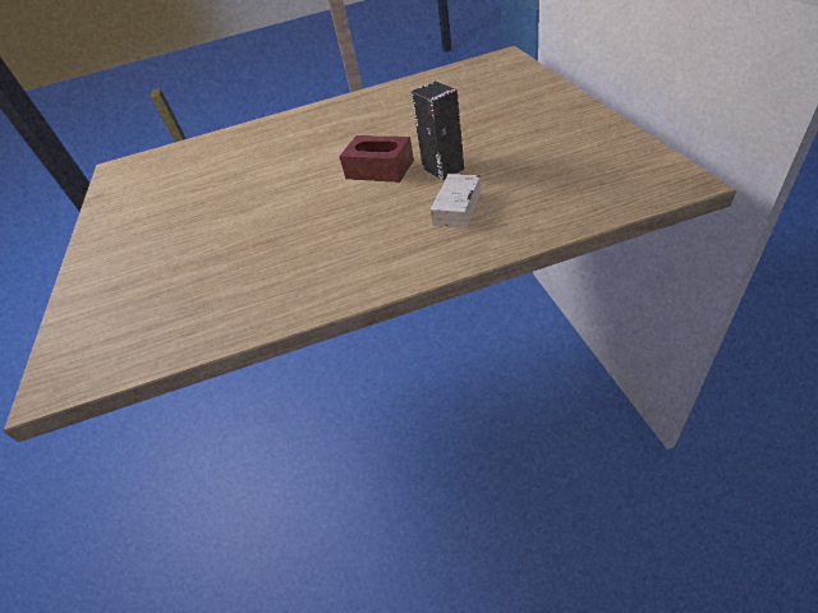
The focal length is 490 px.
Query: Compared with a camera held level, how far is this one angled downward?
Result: 45°
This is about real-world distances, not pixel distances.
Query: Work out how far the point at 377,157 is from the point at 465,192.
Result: 18.0 centimetres
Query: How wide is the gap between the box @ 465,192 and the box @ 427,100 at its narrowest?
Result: 3.3 centimetres
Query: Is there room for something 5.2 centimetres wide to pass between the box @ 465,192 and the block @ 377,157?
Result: yes
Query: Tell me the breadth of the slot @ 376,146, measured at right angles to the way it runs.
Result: 3.6 centimetres
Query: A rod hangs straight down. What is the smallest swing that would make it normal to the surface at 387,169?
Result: 90°
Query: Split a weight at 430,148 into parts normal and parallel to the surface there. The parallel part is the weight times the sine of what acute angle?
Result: 90°
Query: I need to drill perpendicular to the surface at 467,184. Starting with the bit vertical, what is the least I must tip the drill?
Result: 1°
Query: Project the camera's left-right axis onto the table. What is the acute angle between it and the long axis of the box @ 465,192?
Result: 71°
